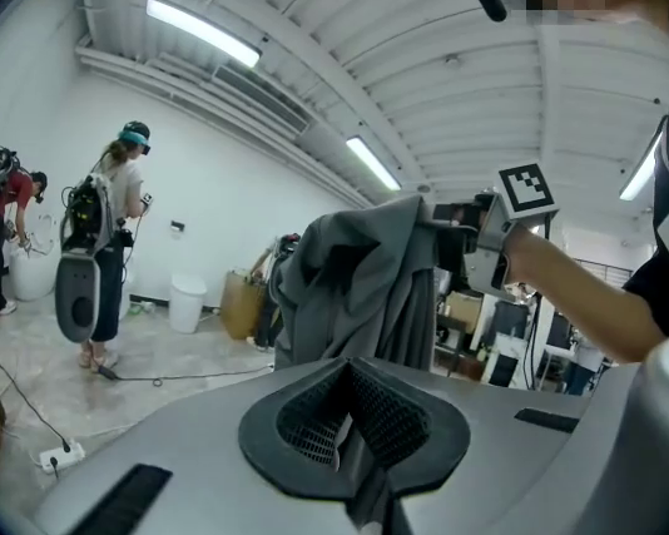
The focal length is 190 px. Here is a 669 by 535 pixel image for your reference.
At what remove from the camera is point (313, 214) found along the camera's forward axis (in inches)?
131.63

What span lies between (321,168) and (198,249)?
210.0 centimetres

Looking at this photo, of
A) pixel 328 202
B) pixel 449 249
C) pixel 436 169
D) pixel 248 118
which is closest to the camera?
pixel 449 249

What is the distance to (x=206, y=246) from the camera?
2.268 meters

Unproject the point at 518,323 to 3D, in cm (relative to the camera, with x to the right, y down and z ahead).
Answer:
(274.0, 85.8, 207.5)

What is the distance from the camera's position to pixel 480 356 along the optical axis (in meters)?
2.267

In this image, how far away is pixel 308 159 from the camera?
2.546 m

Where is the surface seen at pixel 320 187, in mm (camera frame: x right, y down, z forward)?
(-272, -1472, 3322)

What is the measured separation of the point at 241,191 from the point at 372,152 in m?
1.845

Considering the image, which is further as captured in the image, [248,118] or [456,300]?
[456,300]

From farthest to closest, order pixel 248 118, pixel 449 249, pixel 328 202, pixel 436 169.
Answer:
pixel 328 202 → pixel 436 169 → pixel 248 118 → pixel 449 249

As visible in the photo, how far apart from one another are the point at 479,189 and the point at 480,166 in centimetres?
61.6

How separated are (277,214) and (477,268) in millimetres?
3024

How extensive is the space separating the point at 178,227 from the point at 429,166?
3479mm

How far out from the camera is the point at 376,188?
357.1 cm

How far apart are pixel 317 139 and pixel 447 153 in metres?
1.865

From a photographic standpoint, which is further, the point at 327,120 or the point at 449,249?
the point at 327,120

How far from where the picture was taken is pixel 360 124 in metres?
2.008

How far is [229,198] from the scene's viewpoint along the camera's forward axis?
2366 millimetres

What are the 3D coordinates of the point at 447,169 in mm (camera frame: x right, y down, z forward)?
(1624, -1424, 2297)

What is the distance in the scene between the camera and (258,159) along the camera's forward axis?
2503 mm

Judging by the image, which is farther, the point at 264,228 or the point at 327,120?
the point at 264,228

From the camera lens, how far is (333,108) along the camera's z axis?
185.5 cm
